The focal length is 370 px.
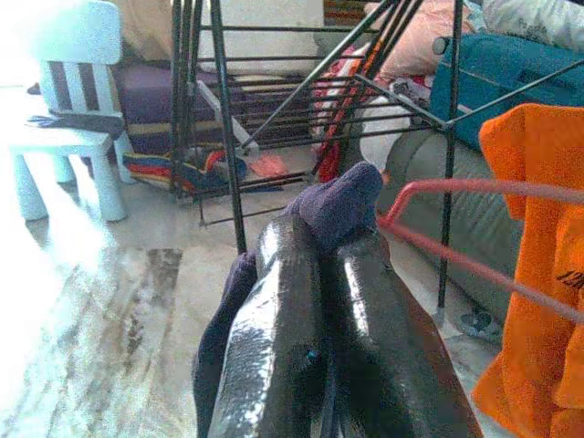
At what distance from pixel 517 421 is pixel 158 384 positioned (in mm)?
668

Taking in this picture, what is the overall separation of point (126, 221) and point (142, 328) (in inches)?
17.05

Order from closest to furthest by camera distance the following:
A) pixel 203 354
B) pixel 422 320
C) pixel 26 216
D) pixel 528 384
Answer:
1. pixel 422 320
2. pixel 203 354
3. pixel 528 384
4. pixel 26 216

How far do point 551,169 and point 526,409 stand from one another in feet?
1.190

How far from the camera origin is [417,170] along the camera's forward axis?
103.4cm

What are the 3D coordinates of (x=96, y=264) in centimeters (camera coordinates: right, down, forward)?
(-55.5, 12.9, 103.4)

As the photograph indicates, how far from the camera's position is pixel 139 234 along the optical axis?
114.4 centimetres

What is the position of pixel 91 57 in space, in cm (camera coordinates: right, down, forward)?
(-61.0, -48.3, 111.0)

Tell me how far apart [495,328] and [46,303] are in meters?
1.141

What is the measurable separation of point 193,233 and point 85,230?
12.93 inches

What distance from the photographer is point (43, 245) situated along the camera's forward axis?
1.071 meters

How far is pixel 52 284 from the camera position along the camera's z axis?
96.6 centimetres

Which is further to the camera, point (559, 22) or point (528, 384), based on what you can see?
point (559, 22)

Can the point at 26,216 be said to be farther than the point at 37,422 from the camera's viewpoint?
Yes

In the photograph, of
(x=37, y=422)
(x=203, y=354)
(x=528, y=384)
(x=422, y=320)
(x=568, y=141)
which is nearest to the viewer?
(x=422, y=320)

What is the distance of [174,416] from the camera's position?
2.416 ft

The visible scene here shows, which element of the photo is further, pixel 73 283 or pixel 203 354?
pixel 73 283

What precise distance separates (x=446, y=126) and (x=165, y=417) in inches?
33.76

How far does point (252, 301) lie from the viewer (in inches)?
2.55

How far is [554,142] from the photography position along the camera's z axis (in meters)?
0.388

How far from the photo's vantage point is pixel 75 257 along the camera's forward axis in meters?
1.045

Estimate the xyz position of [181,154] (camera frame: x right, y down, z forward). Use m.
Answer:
(-0.315, -0.177, 1.029)

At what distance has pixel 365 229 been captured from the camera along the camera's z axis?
0.081m
